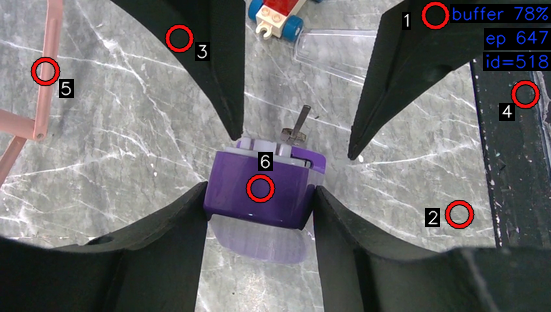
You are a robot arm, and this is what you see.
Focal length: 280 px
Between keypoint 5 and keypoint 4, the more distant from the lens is keypoint 4.
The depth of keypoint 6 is 0.106 meters.
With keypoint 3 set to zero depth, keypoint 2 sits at 0.195 meters.
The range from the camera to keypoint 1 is 0.072 meters.
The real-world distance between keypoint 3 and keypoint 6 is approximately 0.061 meters.
